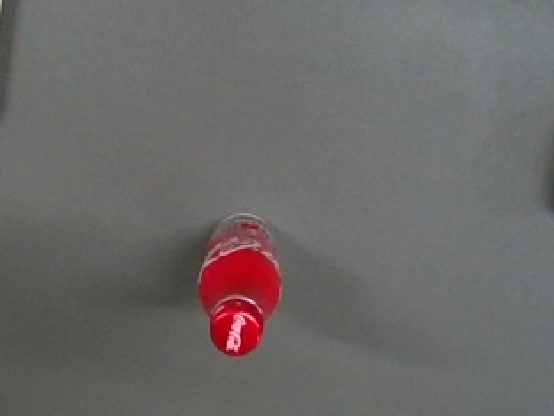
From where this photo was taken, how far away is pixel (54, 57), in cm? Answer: approximately 50.7 centimeters
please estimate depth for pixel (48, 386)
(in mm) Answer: approximately 555 millimeters
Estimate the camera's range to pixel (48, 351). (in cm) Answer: approximately 54.9 centimeters
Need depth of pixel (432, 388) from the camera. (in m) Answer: approximately 0.565 meters
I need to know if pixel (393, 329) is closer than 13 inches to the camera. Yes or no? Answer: no
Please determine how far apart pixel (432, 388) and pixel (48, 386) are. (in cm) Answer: approximately 31.8 centimeters
